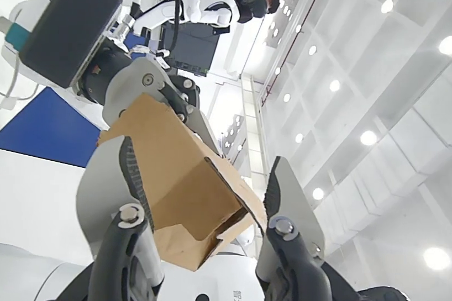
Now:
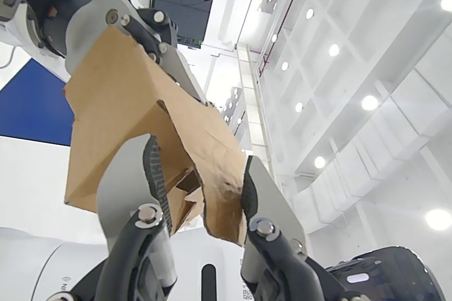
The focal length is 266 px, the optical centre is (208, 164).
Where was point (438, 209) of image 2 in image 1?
[436, 247]
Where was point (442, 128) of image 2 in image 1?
[440, 166]
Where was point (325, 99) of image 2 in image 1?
[325, 131]
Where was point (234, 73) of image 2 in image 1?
[237, 101]
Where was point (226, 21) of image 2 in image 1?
[232, 52]
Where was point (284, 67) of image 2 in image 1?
[286, 99]
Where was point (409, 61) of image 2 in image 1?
[407, 99]
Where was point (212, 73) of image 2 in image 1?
[216, 100]
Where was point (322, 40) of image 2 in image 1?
[324, 75]
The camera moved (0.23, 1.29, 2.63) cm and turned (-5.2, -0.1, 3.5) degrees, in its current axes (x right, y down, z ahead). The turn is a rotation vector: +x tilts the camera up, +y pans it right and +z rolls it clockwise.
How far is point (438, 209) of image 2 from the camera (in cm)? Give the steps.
In image 1: (436, 247)
Lens distortion: too large to triangulate
Depth ~ 351.7 cm
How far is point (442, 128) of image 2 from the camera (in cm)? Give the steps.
In image 1: (440, 166)
Lens distortion: too large to triangulate
Depth ~ 364.5 cm
